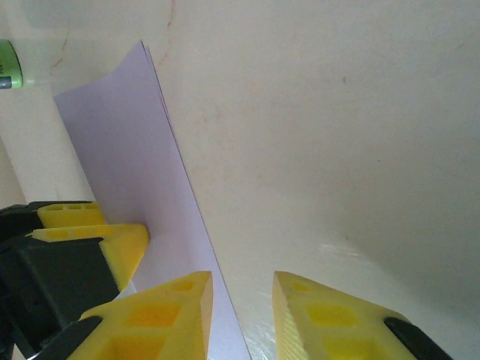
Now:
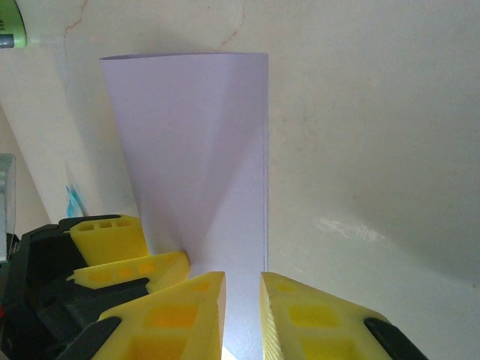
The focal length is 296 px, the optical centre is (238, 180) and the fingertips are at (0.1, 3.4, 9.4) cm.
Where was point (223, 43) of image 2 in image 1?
[160, 64]
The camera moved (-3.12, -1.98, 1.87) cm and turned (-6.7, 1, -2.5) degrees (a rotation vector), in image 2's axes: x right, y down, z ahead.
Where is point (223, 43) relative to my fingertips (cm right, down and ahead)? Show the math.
Match in image 1: (160, 64)
Lens distortion: small
Without the rotation = (160, 64) rotated by (6.7, -1, 2.5) degrees = (156, 18)
Parallax in x = 156 − 223 = -67 px
Pixels from centre = 156 − 238 = -82 px
Depth = (focal length × move right − pixels from centre × move ahead) ÷ parallax = (296 × (-3.12) − (-82) × 1.87) ÷ (-67) = (-923.52 − (-153.34)) ÷ (-67) = -770.18 ÷ (-67) = 11.5 cm
Right of the camera = (x − centre x) × depth ÷ focal length = (223 − 238) × 11.5 ÷ 296 = -0.6 cm
Down from the camera = (y − centre y) × depth ÷ focal length = (43 − 180) × 11.5 ÷ 296 = -5.3 cm
From the fingertips = (right, down, depth) − fingertips = (-0.6, -5.3, 11.5) − (0.1, 3.4, 9.4) = (-0.7, -8.7, 2.1) cm
Between the fingers? no
